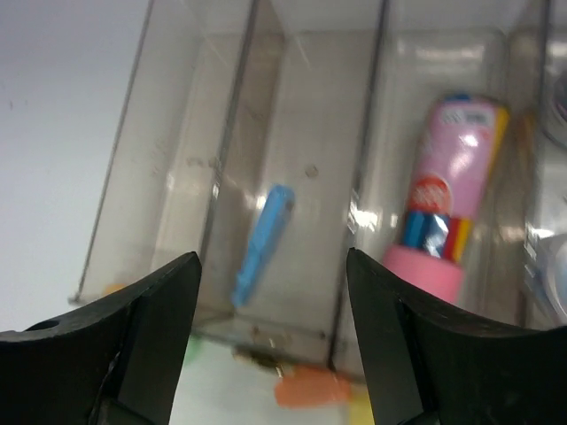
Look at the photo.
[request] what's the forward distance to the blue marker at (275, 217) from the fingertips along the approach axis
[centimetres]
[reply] 6.5 cm
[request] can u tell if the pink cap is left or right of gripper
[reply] Right
